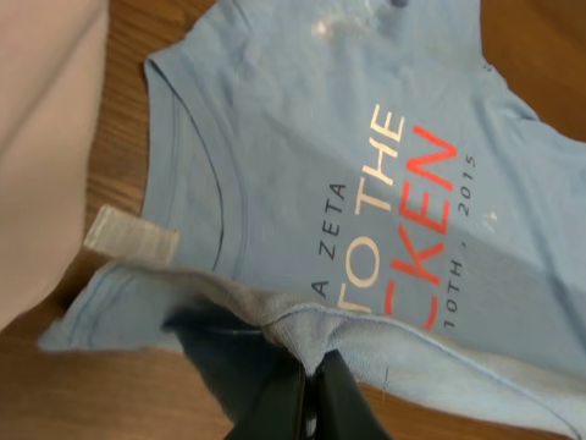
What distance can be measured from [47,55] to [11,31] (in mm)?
12

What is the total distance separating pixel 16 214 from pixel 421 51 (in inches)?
13.22

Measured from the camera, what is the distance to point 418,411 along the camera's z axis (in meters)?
0.319

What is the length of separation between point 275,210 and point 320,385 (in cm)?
21.1

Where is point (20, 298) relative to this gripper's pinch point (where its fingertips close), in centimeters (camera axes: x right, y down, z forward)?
(-11.0, -0.3, 6.3)

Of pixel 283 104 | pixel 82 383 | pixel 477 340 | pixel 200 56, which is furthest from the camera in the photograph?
pixel 477 340

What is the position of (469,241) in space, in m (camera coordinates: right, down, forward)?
(0.165, 0.020, 0.361)

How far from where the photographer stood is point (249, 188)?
27.4 cm

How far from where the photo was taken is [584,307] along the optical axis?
433mm

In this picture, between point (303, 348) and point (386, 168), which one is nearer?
point (303, 348)

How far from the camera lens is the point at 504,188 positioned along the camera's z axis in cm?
39.0

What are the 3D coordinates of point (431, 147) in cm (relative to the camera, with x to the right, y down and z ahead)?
(12.5, -6.5, 35.1)

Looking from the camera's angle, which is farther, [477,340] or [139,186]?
[477,340]

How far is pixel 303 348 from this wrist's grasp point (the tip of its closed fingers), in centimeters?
1.2

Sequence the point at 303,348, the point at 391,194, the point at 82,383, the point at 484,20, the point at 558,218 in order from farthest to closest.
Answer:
the point at 558,218 > the point at 484,20 > the point at 391,194 > the point at 82,383 > the point at 303,348

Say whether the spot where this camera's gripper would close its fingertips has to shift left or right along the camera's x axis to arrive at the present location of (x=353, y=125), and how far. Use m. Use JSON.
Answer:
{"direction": "right", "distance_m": 0.045}

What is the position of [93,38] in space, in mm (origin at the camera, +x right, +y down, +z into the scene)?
(-80, -73, 162)

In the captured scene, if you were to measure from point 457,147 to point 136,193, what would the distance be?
11.10 inches

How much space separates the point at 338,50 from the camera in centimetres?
31.6

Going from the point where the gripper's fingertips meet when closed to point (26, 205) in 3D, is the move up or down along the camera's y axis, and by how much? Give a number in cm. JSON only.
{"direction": "up", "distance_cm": 3.9}

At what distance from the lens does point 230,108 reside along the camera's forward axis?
272 mm

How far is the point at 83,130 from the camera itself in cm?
16.5

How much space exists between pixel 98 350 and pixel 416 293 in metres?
0.237

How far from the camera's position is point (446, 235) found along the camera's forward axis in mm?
350

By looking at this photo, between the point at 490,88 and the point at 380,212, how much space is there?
19.6 centimetres

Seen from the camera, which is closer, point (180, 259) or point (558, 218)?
point (180, 259)

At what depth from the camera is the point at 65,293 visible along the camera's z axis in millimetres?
223
